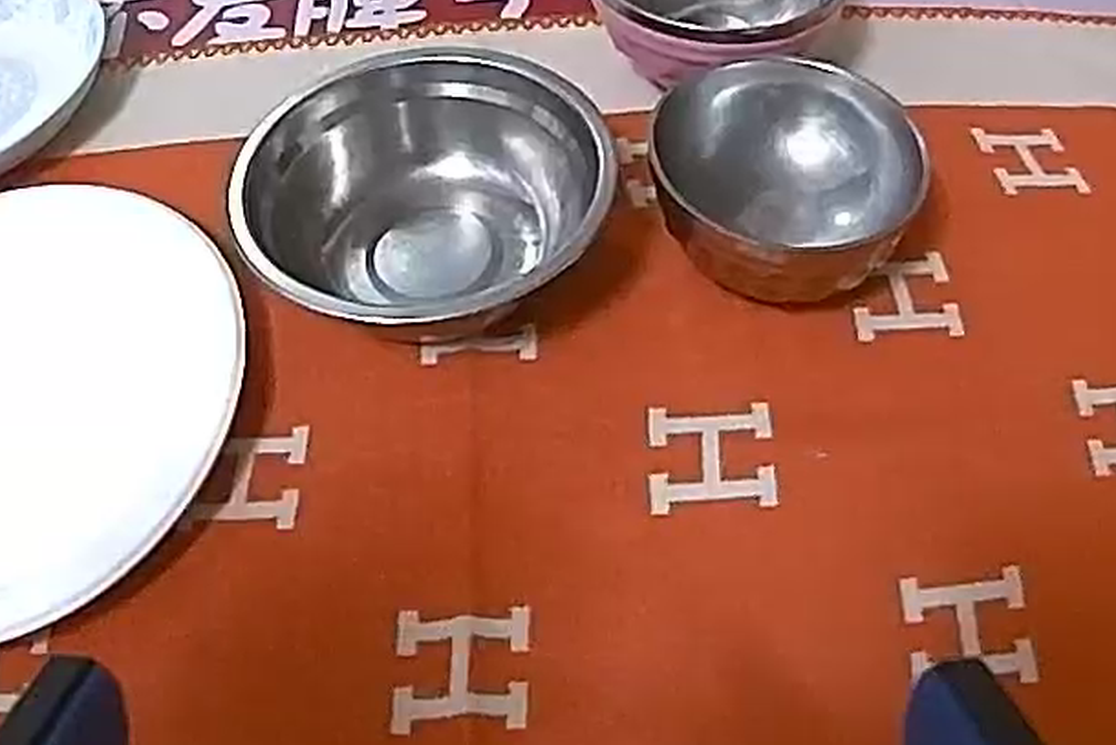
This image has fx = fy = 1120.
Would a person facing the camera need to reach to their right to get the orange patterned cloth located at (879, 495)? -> no
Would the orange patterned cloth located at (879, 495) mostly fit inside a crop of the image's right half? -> yes
